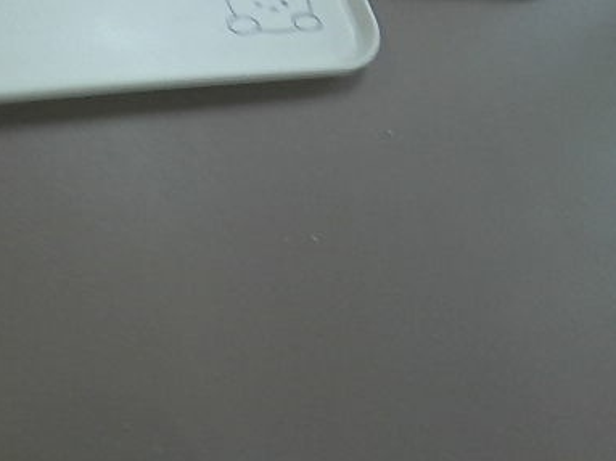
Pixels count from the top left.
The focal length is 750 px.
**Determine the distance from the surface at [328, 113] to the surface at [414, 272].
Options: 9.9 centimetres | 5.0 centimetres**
9.9 centimetres

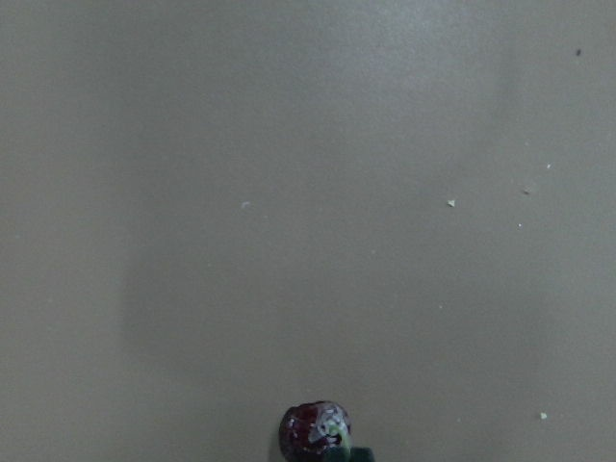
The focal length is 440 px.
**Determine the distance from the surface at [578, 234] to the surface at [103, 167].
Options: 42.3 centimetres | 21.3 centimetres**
21.3 centimetres

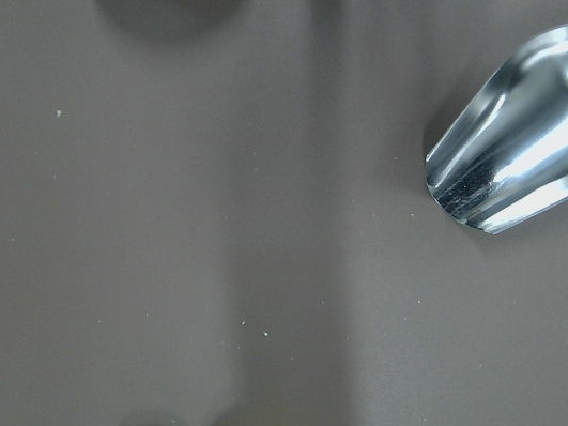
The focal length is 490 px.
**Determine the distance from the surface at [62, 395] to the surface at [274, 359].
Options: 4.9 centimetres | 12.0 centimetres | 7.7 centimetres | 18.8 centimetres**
18.8 centimetres

